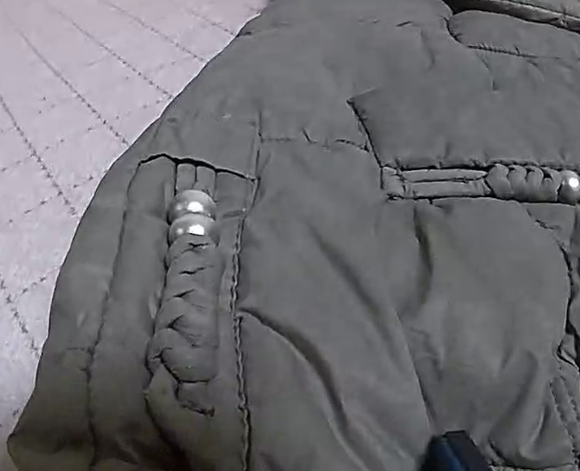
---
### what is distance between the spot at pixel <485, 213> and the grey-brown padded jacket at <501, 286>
24 mm

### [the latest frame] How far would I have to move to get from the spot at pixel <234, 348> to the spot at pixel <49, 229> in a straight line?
99 mm

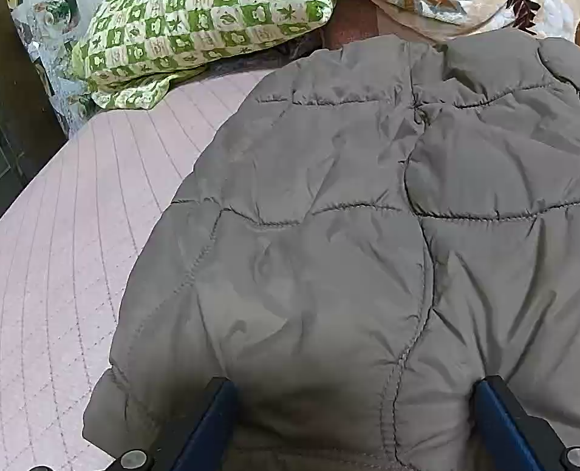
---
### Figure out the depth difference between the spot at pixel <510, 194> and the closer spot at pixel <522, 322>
28 mm

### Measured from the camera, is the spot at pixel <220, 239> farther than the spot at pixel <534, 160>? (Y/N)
Y

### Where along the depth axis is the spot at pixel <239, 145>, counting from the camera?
211 mm

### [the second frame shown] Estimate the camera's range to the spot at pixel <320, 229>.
140 mm

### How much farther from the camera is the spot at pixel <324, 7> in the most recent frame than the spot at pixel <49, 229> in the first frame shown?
325 mm

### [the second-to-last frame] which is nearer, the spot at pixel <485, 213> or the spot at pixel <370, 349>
The spot at pixel <370, 349>

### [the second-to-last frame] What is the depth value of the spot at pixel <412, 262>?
127 mm

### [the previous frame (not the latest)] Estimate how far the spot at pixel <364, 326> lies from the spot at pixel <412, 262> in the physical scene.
24 mm

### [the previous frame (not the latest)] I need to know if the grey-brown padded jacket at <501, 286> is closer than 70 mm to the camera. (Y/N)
N

